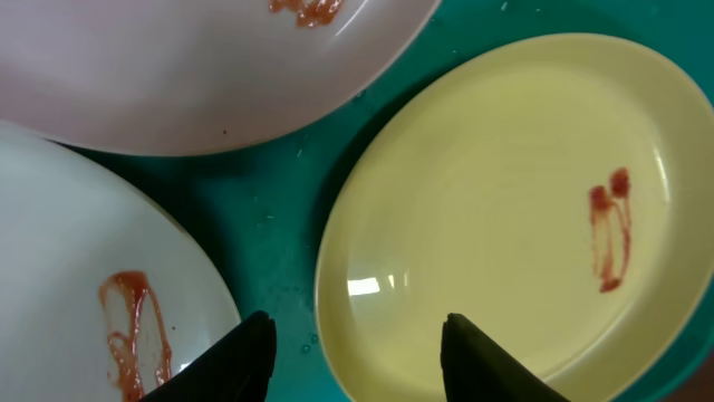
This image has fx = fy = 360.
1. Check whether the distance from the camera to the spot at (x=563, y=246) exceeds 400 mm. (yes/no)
no
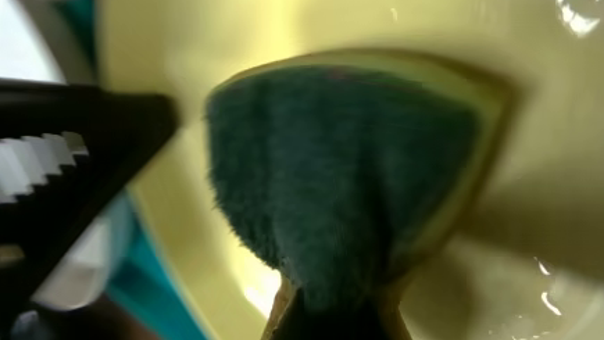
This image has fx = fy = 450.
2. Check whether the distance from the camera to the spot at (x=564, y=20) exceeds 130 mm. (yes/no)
no
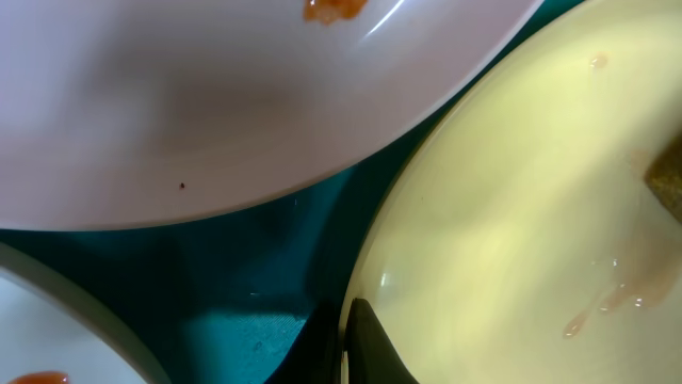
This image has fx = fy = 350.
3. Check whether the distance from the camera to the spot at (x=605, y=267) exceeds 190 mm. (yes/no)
no
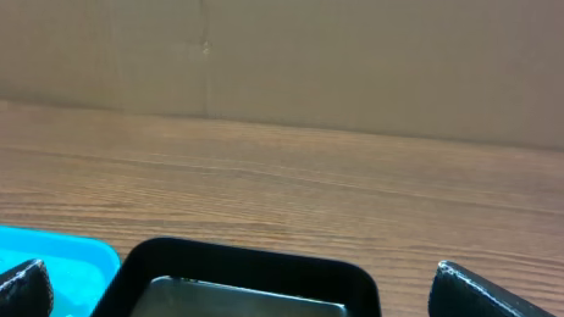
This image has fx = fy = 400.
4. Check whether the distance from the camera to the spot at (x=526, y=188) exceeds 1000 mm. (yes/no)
no
